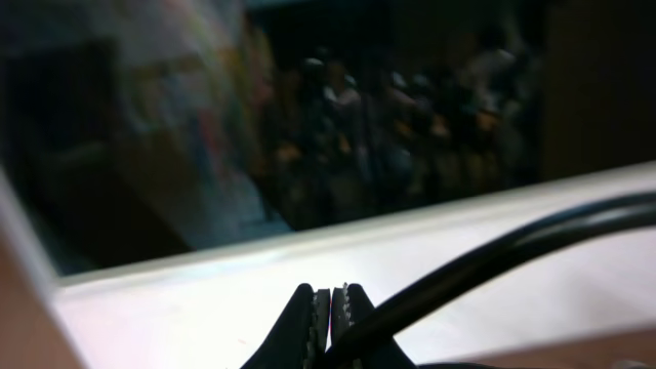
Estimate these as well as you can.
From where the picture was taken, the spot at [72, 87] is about 23 inches away.
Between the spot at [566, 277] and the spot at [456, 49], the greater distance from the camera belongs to the spot at [566, 277].
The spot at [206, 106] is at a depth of 24 inches.
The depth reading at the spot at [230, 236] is 28 inches.
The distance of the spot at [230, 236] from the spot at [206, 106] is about 11 inches.
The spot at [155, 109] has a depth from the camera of 24 inches.
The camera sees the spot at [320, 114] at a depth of 25 inches.
